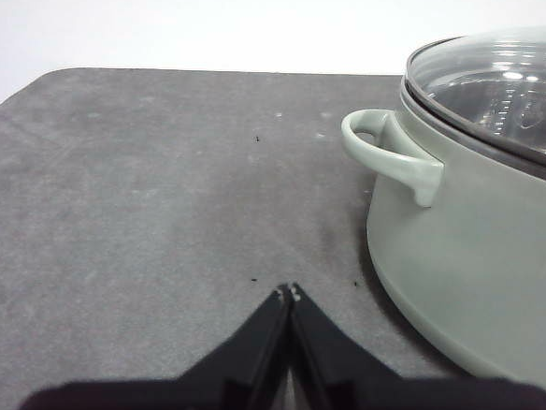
The spot at (57, 17) is farther from the camera than the spot at (277, 270) by 39.5cm.
The spot at (47, 88) and the spot at (16, 173) differ in depth, and the closer of them is the spot at (16, 173).
The spot at (59, 248) has a depth from the camera of 33.2cm.
The distance from the camera to the spot at (79, 54) is 74.2cm.
The distance separating the spot at (47, 88) and the spot at (57, 17) is roughly 14.2cm.
The depth of the spot at (256, 254) is 33.0cm.
